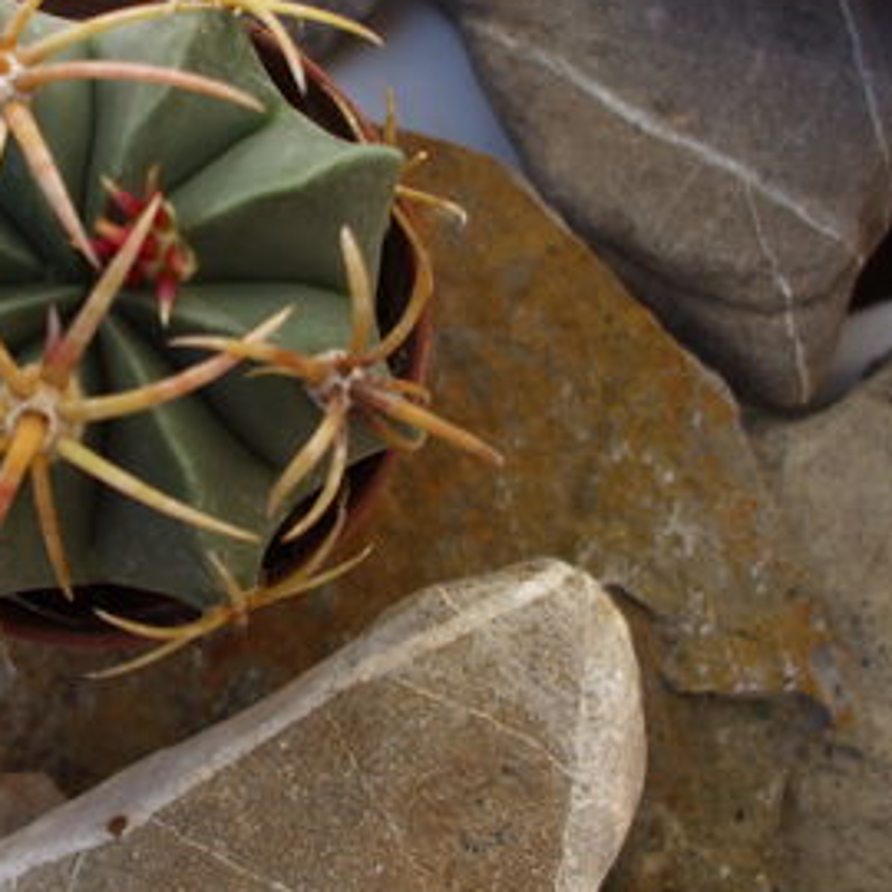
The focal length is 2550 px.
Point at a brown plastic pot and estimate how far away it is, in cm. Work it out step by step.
Location: (130, 599)
Endpoints: (84, 639), (256, 31)
Apparent size = √((256 - 84)² + (639 - 31)²) = 632 px
True size ≈ 6.6 cm
Distance = focal length · true size / apparent size = 2550 · 6.6 / 632 = 26.6 cm
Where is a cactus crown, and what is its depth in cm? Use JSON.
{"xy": [87, 302], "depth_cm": 21.6}
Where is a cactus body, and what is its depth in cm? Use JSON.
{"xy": [41, 282], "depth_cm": 23.2}
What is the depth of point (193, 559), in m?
0.233
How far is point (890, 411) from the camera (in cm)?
32.3
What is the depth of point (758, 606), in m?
0.311
